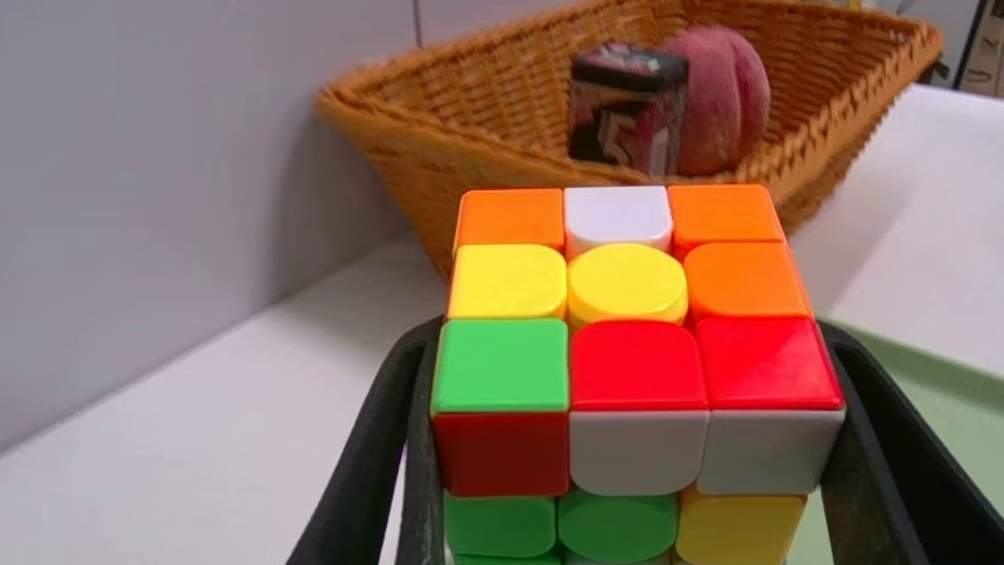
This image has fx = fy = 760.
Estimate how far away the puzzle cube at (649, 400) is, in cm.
10.0
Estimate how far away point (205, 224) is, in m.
0.30
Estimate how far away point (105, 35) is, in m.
0.25
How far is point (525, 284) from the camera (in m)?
0.12
